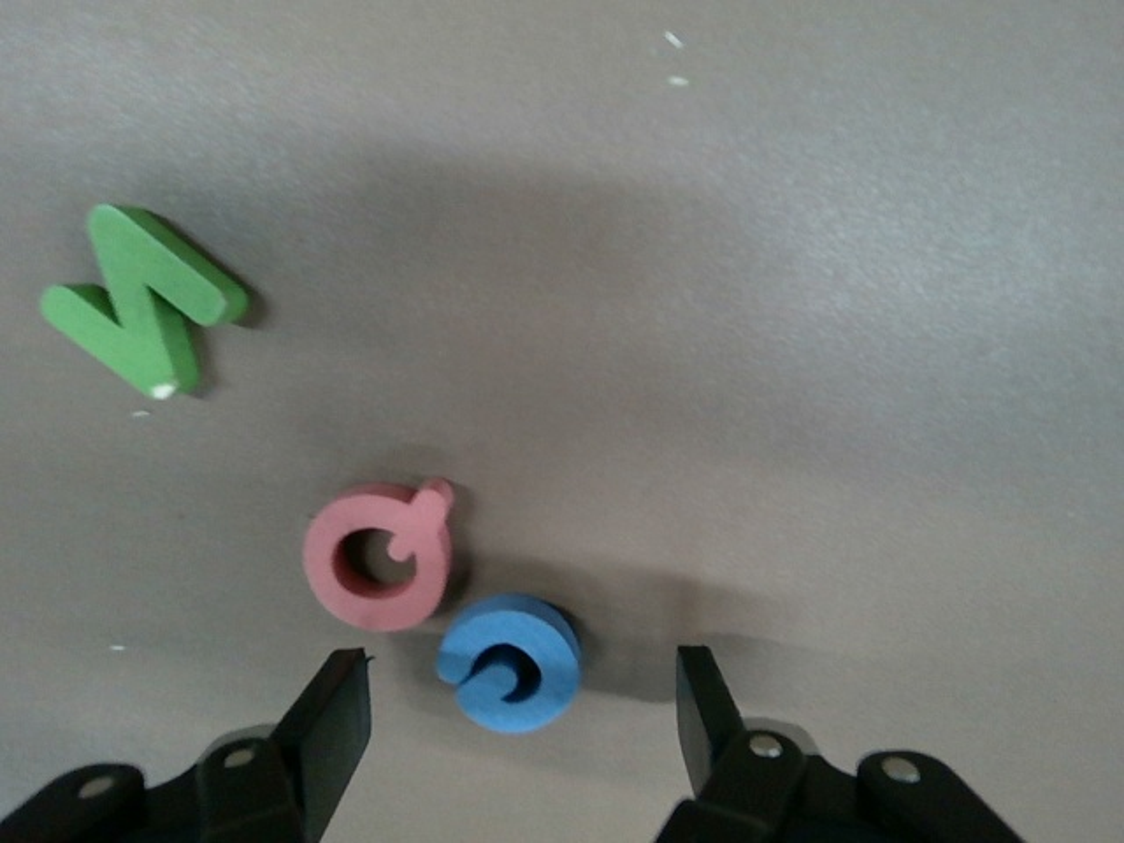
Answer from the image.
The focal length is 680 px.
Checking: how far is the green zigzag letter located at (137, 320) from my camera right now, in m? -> About 0.140 m from the camera.
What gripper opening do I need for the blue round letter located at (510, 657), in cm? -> Approximately 3.1 cm.
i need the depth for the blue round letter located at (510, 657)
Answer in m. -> The camera is 0.155 m from the blue round letter located at (510, 657).
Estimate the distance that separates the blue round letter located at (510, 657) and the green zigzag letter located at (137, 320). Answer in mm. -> Just about 108 mm.
